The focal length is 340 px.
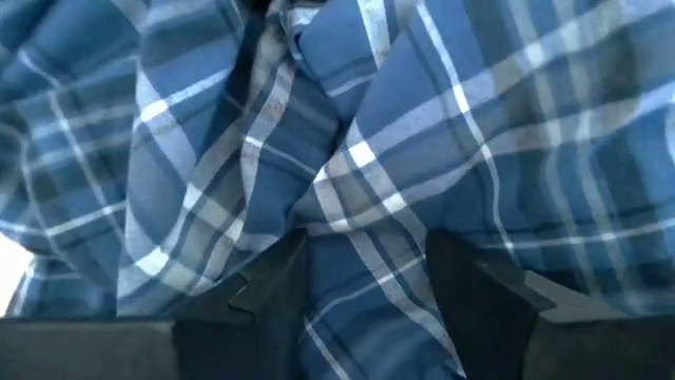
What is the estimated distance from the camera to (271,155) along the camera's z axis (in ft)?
0.324

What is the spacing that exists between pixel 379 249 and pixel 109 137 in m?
0.093

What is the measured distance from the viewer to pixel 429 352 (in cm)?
10.3

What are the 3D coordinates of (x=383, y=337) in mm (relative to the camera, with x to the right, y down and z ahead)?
(14, 46, 107)

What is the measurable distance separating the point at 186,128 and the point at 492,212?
85 millimetres

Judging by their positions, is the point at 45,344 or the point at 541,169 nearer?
the point at 45,344

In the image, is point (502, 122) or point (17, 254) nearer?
point (502, 122)

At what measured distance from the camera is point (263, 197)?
0.323 feet

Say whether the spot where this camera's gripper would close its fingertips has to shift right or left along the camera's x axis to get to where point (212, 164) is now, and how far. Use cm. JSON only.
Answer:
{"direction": "left", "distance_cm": 4.7}

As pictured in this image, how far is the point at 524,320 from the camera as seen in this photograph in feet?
0.197

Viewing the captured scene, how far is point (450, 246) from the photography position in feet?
0.290

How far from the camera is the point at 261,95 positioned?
0.099m

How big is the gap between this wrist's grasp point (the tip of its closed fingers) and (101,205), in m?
0.090

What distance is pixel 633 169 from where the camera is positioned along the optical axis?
73 mm

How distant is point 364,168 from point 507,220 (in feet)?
0.132

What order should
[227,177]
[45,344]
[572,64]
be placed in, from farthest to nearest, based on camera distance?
1. [227,177]
2. [572,64]
3. [45,344]

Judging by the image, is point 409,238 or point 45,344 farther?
point 409,238

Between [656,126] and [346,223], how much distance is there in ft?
0.241

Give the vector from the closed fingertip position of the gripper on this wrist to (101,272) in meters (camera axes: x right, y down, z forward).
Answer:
(-0.088, 0.008, 0.001)

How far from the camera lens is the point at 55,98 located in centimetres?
10.5

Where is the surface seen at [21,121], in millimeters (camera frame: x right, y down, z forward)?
(-100, -22, 106)

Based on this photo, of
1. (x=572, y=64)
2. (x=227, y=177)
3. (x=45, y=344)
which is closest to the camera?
(x=45, y=344)

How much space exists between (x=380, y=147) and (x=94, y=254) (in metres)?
0.099

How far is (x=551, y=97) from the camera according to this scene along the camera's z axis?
7.8 centimetres

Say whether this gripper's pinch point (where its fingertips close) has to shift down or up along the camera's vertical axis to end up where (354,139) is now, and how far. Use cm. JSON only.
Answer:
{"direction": "up", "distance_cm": 3.2}

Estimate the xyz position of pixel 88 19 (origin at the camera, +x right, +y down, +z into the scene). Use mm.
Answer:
(-73, -50, 98)

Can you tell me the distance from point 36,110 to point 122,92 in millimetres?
27
